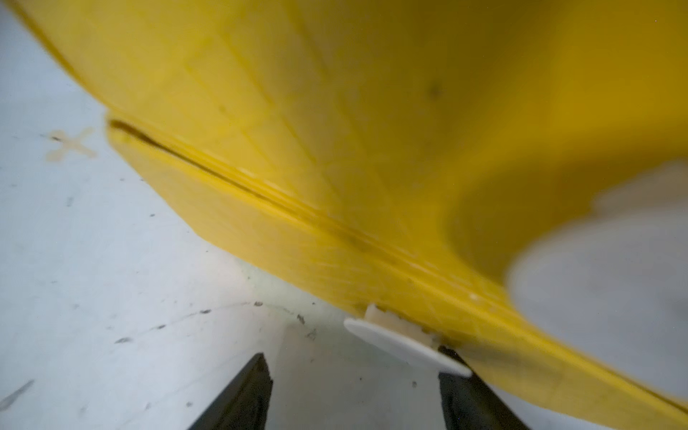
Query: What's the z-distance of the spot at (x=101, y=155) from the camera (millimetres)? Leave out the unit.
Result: 120
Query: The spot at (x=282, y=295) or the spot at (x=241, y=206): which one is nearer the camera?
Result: spot at (x=241, y=206)
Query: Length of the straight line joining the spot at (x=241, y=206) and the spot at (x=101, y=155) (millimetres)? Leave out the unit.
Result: 111
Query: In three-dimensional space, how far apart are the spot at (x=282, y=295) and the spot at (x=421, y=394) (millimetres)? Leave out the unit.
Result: 78
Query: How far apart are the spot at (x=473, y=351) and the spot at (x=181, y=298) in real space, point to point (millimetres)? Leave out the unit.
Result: 120
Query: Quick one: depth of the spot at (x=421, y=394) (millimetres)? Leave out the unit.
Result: 113
